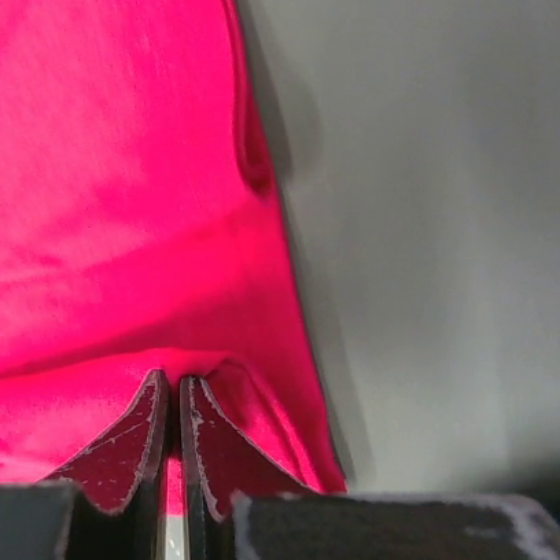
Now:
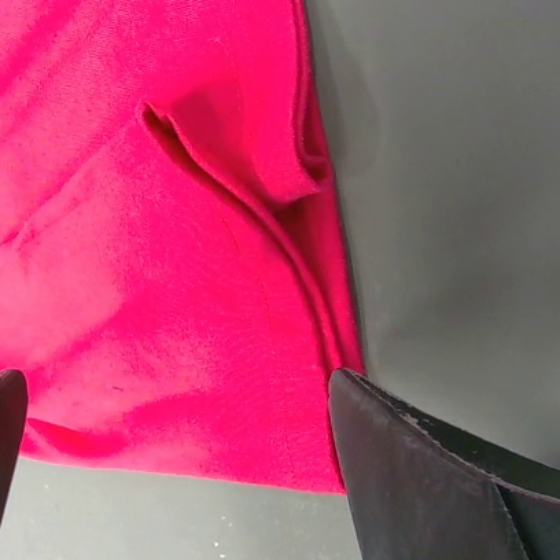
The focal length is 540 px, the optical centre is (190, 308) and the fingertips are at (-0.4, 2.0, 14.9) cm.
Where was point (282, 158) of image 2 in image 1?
[224, 171]
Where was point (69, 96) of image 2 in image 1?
out of view
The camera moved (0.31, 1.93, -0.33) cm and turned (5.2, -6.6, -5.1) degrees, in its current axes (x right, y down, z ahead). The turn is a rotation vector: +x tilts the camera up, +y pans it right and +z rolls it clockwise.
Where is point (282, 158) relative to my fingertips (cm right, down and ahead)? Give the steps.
Match in image 1: (224, 171)
Lens distortion: small
Without the rotation = (224, 171) rotated by (-5.2, 6.6, 5.1) degrees = (296, 227)
Parallax in y = 227 − 158 = 69 px
Pixels from centre = 227 − 308 = -81 px
Depth = (focal length × move down − pixels from centre × move ahead) / parallax = (540 × 1.93 − (-81) × (-0.33)) / 69 = (1042.2 − 26.73) / 69 = 1015.47 / 69 = 14.7 cm
Right of the camera = (x − centre x) × depth / focal length = (282 − 190) × 14.7 / 540 = 2.5 cm
Down from the camera = (y − centre y) × depth / focal length = (158 − 308) × 14.7 / 540 = -4.1 cm
Offset = (right, down, depth) − fingertips = (2.5, -4.1, 14.7) − (-0.4, 2.0, 14.9) = (2.9, -6.1, -0.2) cm
Would the fingertips close on that exact spot? no
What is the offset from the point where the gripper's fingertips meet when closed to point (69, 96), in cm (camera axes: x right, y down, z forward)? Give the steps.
Match in image 1: out of view, so can't triangulate
Depth by eye ≈ 19.9 cm
Right of the camera = (x − centre x) × depth / focal length = (69 − 190) × 19.9 / 540 = -4.5 cm
Down from the camera = (y − centre y) × depth / focal length = (96 − 308) × 19.9 / 540 = -7.8 cm
Offset = (right, down, depth) − fingertips = (-4.5, -7.8, 19.9) − (-0.4, 2.0, 14.9) = (-4.1, -9.8, 5.0) cm
Would the fingertips close on that exact spot? no
